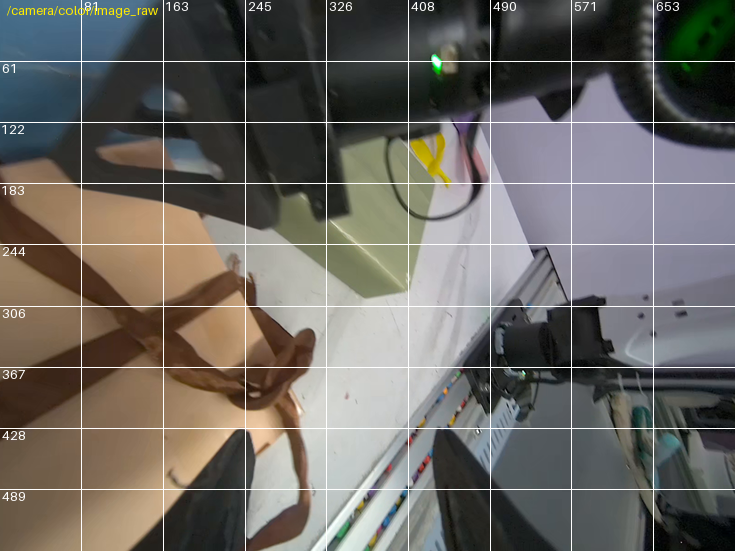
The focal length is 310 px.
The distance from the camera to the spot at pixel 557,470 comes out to 51.2 cm.
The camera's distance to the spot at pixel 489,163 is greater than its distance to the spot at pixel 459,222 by 11.9 cm.
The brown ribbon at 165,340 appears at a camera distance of 13.6 cm.
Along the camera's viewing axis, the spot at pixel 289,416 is 16.5 cm out.
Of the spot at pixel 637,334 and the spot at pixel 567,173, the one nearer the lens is the spot at pixel 637,334.
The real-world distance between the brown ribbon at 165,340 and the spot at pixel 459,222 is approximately 42.7 cm.
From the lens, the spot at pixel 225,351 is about 16.3 cm away.
